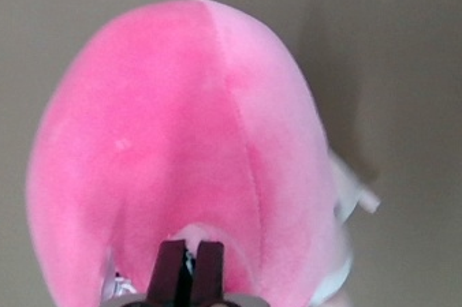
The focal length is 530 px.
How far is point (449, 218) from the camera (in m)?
0.648
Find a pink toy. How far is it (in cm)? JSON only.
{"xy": [182, 130], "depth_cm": 16.7}
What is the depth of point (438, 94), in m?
0.593
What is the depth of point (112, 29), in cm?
18.3
